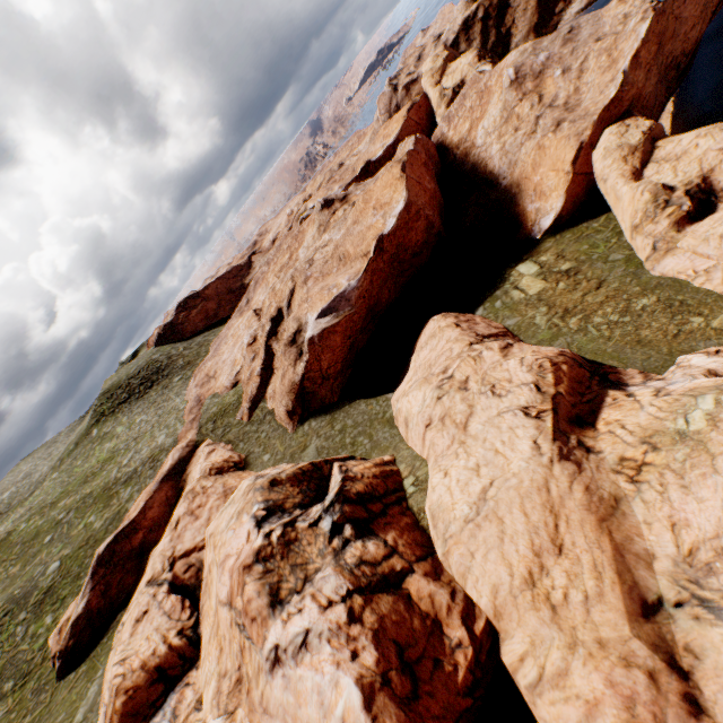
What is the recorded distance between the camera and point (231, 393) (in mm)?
40094

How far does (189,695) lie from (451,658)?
44.5 feet

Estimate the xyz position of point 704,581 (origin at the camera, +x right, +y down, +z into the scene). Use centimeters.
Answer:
(1014, 650, 1069)

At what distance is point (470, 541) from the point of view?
1466 centimetres

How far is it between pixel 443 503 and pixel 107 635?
85.6 ft

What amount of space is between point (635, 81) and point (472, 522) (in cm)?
3478

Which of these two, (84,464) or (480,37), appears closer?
(84,464)

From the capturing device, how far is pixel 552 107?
33.5m

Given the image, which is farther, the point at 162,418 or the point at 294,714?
the point at 162,418

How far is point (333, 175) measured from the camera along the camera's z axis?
68.3 meters

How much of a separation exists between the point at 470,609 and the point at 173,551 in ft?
64.8

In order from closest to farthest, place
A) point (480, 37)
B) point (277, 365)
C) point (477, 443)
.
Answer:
point (477, 443)
point (277, 365)
point (480, 37)

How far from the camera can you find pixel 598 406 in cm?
1597

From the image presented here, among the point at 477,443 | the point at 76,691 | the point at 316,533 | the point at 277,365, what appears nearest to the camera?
the point at 316,533

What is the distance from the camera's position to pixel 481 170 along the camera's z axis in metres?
40.2

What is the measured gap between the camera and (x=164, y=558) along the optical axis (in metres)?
23.7

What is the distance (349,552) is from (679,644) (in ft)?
35.2

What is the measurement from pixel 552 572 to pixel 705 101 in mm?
38146

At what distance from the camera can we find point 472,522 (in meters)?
15.0

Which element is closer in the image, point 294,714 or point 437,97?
point 294,714

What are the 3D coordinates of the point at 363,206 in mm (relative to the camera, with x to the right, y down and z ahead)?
(180, -16503, 38406)

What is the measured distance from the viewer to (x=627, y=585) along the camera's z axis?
11.6 meters

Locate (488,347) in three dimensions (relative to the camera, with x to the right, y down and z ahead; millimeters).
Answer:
(7245, -805, 20609)
